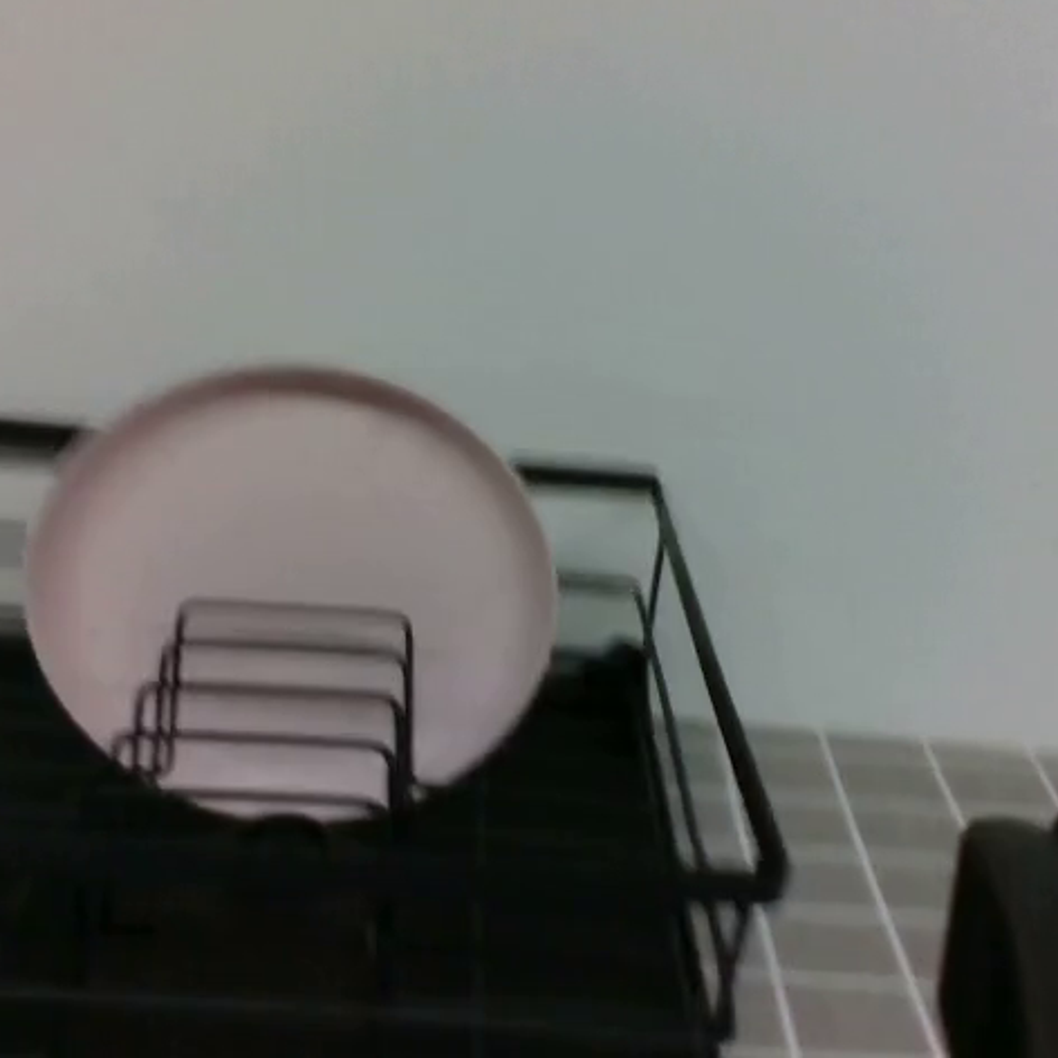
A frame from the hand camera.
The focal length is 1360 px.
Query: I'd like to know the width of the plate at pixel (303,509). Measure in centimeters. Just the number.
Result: 18.3
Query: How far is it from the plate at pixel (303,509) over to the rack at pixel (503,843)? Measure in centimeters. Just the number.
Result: 13.6
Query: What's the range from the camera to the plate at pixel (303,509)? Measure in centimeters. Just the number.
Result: 48.1
